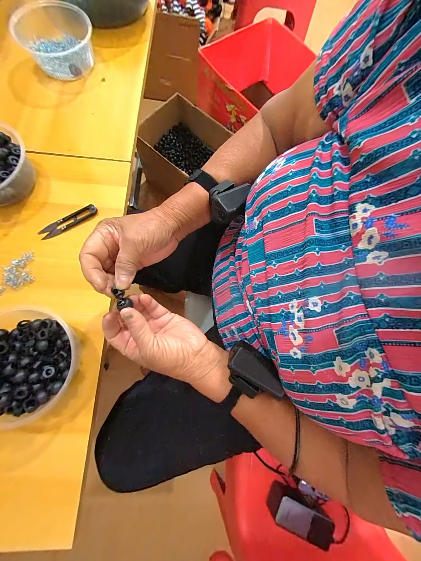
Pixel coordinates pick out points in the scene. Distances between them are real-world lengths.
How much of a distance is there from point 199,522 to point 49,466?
87.7 cm

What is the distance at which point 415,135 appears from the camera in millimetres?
117

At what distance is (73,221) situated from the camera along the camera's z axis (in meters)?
0.35

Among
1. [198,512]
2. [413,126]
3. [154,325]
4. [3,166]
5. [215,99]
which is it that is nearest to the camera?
[413,126]

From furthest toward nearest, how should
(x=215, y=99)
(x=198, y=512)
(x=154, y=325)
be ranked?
(x=198, y=512)
(x=215, y=99)
(x=154, y=325)

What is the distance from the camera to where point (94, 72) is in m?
0.42

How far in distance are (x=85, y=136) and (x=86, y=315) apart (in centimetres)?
42.6

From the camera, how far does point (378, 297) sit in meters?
0.13

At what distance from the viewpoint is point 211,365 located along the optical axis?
0.24 m

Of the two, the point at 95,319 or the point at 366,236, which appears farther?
the point at 95,319

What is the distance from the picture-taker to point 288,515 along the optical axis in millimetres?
433

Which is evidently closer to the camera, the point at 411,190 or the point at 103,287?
the point at 411,190

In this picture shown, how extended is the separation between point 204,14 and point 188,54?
130 millimetres

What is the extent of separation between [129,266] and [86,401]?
0.760 ft

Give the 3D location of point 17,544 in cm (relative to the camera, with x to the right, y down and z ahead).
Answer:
(-24.0, 32.7, 24.9)

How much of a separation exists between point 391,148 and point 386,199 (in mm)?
30

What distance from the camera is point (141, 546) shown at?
0.78 metres

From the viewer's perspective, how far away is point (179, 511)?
0.83 metres

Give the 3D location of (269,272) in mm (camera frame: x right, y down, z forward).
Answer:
(59, -8, 201)

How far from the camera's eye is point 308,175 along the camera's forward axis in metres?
0.17

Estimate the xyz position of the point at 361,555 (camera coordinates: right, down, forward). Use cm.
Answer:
(31.5, 57.7, 42.0)

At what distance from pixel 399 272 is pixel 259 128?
0.800 feet

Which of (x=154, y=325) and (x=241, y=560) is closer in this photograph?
(x=154, y=325)
